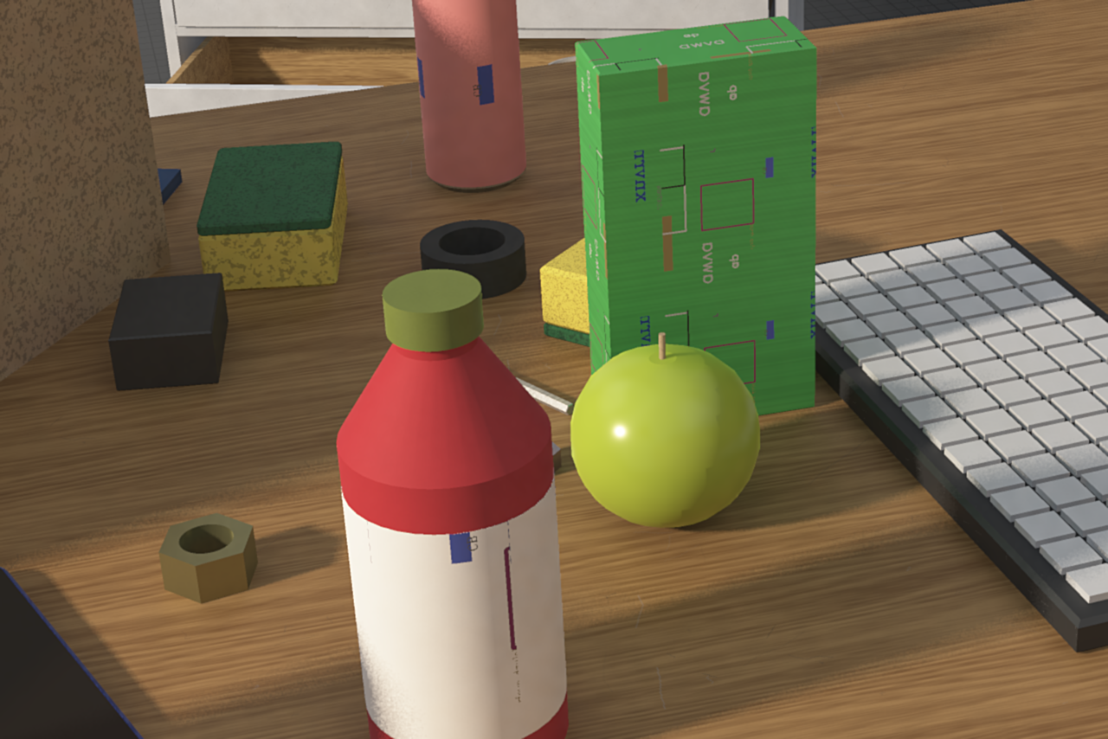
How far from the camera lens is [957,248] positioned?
1.01 meters

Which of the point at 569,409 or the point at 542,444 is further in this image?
the point at 569,409

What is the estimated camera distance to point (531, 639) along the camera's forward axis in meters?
0.69

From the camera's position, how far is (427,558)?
66.7cm

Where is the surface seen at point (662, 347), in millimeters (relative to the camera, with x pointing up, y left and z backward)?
(8, -41, -818)

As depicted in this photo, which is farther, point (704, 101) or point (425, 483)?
point (704, 101)

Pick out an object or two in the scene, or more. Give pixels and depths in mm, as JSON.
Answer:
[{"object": "bottle", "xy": [453, 530], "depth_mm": 661}, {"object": "keyboard", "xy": [986, 404], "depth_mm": 879}]

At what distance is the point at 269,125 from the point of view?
4.059 ft

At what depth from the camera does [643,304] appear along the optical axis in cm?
87.7

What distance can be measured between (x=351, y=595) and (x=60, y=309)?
273 millimetres

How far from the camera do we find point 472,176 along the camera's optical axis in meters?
1.13

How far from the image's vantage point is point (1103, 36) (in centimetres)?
129.6

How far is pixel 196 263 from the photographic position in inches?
42.44

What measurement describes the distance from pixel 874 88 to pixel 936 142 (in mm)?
86

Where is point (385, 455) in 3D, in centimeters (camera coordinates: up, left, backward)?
(-2.6, 5.1, -66.0)

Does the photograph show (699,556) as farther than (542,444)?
Yes

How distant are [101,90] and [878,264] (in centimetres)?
36.7

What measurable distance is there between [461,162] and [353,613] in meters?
0.38
